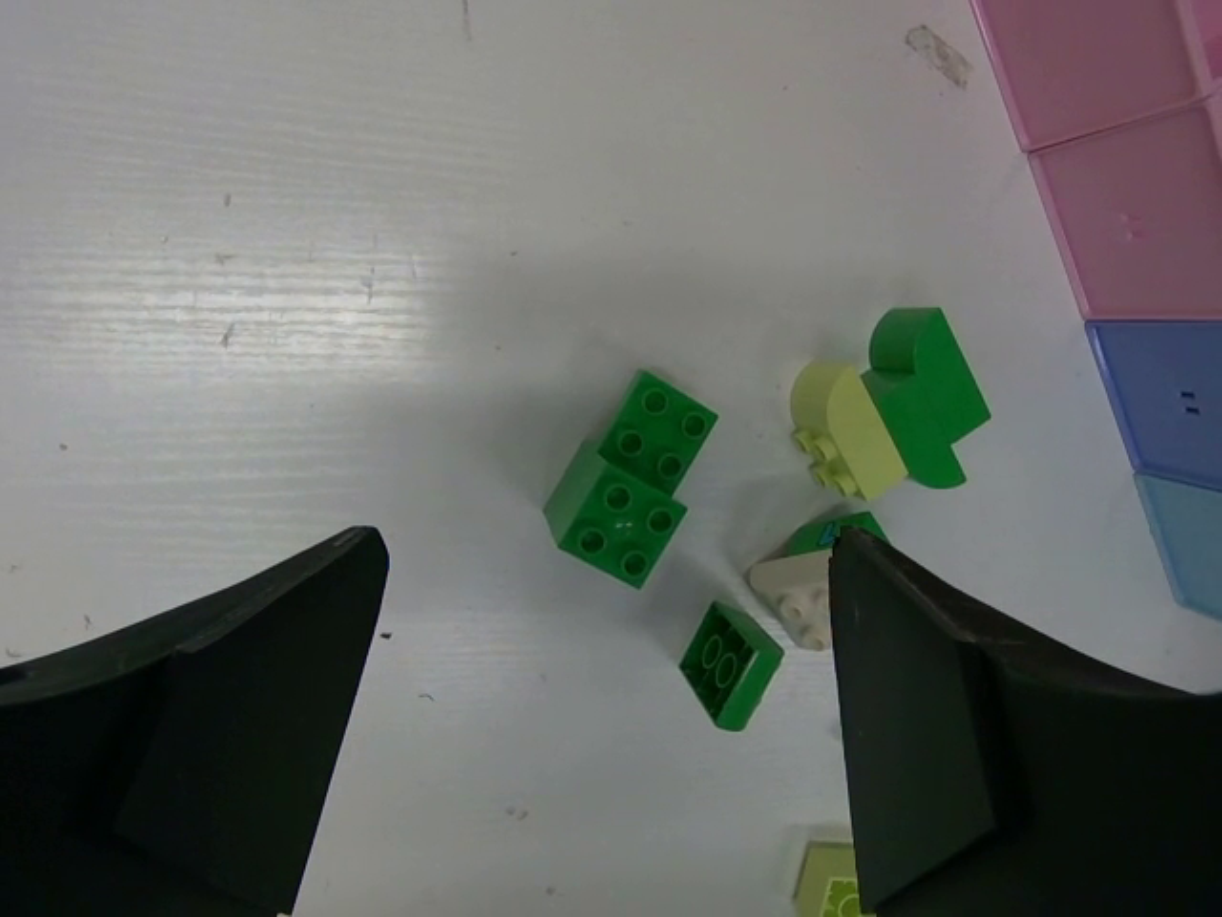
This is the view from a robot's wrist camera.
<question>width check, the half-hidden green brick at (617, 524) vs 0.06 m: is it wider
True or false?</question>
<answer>false</answer>
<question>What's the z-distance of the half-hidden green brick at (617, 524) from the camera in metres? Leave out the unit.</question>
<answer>0.236</answer>
